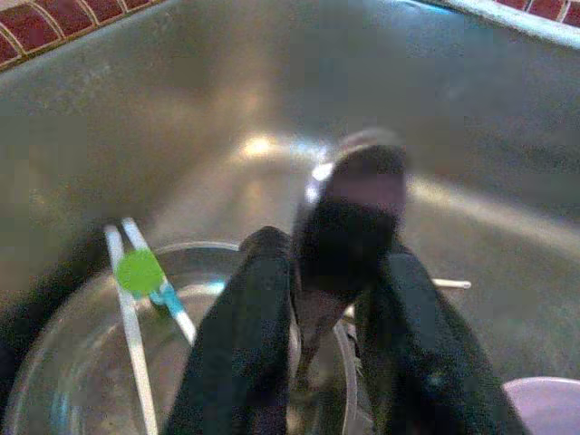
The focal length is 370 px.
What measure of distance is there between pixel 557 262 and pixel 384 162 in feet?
0.901

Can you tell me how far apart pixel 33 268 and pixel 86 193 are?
0.044 m

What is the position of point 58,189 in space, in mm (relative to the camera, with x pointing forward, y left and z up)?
(176, 112, 11)

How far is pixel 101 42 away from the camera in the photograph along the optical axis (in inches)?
6.79

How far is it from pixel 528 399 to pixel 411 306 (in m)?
0.153

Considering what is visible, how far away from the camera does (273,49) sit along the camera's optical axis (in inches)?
9.93

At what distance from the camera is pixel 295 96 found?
0.273 m

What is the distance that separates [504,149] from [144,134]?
23.8 centimetres

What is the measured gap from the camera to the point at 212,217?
26.1cm

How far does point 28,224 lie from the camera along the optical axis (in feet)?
0.551

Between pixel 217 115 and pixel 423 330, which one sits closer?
pixel 423 330

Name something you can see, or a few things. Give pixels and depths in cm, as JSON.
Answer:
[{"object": "green-tipped utensil", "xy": [140, 271], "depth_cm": 20.9}, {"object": "metal spoon", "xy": [351, 213], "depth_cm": 6.7}, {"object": "steel bowl", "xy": [81, 381], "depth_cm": 18.7}]

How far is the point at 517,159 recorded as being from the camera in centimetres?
25.0

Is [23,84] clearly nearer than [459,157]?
Yes

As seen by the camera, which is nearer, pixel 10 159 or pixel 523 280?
pixel 10 159

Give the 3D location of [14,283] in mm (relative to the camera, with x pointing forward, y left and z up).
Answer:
(170, 129, -33)

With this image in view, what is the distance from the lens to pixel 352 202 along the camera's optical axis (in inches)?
2.59

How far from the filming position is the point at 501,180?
0.265 meters
